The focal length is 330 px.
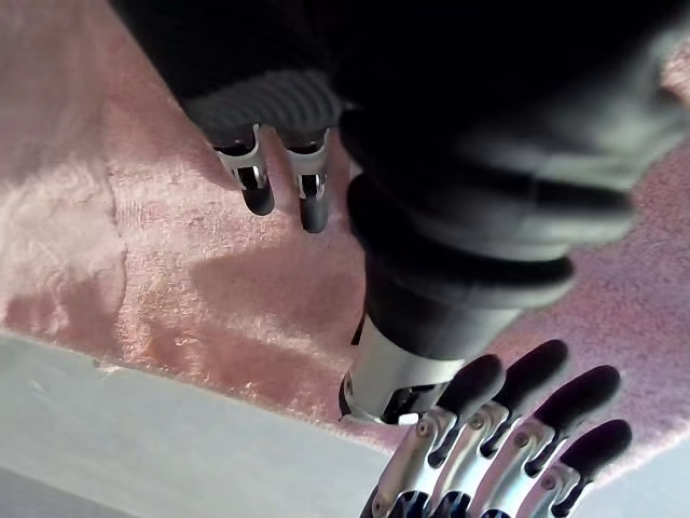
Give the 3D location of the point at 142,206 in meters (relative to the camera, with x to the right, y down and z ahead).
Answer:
(-0.140, -0.044, 0.215)

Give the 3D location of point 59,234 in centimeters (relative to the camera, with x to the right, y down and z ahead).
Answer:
(-21.7, -2.9, 23.8)

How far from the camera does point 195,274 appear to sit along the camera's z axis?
0.239 meters

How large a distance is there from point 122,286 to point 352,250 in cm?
18.8

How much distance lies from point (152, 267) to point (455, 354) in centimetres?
23.8

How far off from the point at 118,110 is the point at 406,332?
0.217 metres

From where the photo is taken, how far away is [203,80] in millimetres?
74

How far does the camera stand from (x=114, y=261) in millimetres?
245

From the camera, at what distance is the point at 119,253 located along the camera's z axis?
0.788ft

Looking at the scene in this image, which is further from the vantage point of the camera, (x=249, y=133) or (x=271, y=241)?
(x=271, y=241)

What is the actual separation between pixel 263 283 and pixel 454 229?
0.193 metres

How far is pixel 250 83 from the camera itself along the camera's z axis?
0.075 meters

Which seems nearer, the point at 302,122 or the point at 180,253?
the point at 302,122

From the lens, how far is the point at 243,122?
0.090 m

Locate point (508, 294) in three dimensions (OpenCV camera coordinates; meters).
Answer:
(0.030, 0.004, 0.065)

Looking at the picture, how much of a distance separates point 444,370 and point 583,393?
0.094 metres

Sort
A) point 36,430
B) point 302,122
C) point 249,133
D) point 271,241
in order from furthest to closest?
1. point 36,430
2. point 271,241
3. point 249,133
4. point 302,122

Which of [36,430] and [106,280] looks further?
[36,430]

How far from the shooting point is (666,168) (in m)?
0.156

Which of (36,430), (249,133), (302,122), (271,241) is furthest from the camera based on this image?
(36,430)

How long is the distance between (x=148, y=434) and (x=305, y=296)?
1.065ft

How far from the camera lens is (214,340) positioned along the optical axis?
0.863 feet

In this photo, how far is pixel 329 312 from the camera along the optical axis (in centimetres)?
23.2
